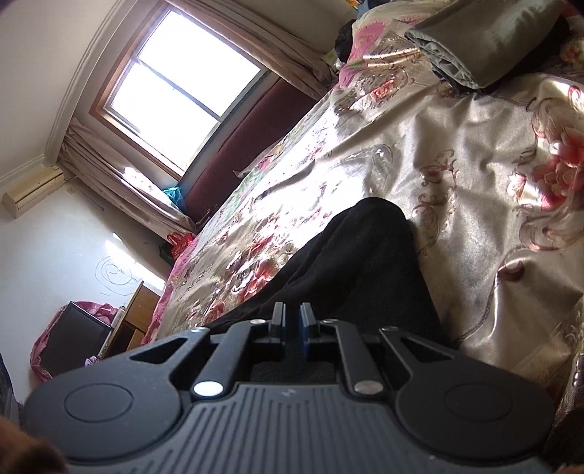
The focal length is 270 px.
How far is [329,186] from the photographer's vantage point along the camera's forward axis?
18.13 inches

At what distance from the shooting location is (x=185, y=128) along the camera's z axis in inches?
92.93

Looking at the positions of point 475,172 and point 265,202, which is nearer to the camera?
point 475,172

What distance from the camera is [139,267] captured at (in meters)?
2.37

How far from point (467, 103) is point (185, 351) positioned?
37.7cm

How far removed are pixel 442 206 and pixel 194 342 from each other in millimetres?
234

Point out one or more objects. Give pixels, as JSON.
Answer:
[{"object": "pants", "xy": [365, 263]}]

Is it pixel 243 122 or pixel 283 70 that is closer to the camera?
pixel 283 70

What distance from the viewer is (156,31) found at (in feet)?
5.86

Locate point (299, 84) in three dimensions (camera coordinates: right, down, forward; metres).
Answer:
(0.093, -1.269, 1.898)

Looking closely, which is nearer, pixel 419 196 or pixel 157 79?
pixel 419 196

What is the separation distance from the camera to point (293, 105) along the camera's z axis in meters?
2.01

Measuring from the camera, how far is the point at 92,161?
2.21 meters

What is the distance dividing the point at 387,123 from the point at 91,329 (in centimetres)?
208.4

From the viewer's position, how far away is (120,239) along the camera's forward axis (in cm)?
239.6

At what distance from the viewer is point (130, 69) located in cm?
198.4

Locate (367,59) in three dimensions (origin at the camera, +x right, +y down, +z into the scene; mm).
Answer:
(243, -567, 665)

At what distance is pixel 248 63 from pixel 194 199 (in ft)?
4.53
